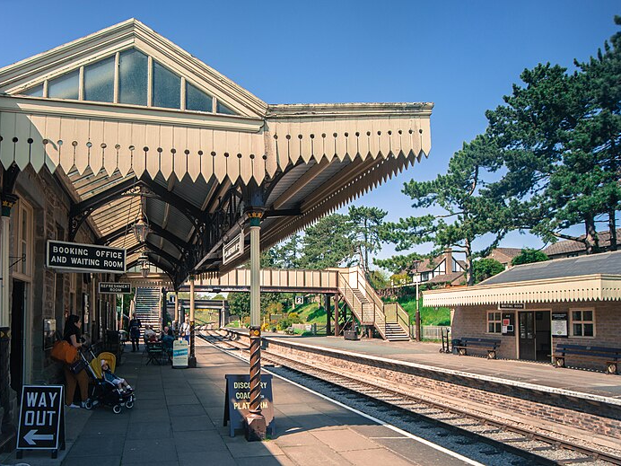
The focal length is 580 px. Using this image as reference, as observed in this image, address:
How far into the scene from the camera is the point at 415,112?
293 inches

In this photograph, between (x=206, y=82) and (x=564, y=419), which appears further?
(x=564, y=419)

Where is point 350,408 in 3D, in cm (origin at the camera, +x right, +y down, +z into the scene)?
(70, 308, 1022)

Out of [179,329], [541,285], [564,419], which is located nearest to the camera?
[564,419]

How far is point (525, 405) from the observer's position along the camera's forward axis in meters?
11.6

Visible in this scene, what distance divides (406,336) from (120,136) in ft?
103

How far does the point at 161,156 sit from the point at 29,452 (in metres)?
3.73

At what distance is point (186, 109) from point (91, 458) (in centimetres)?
426

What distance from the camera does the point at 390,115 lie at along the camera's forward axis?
7426mm

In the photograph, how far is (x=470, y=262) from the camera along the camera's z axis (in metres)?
40.1

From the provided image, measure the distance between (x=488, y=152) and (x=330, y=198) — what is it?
33.7 m

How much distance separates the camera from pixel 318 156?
286 inches

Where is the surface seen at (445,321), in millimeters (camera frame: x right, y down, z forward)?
(10012, 6587, 43330)

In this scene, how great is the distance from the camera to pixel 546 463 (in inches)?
285

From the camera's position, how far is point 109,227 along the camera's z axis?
17.9 m

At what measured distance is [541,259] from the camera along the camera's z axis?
26598mm

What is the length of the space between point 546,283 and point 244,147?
1325cm

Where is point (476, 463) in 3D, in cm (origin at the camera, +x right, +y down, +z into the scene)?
(194, 269, 681)

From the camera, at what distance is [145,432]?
8185 millimetres

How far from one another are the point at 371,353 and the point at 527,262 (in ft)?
32.0

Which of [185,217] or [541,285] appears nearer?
[185,217]

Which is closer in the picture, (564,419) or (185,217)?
(564,419)

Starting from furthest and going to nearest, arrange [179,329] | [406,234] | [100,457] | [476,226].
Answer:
[406,234] → [476,226] → [179,329] → [100,457]
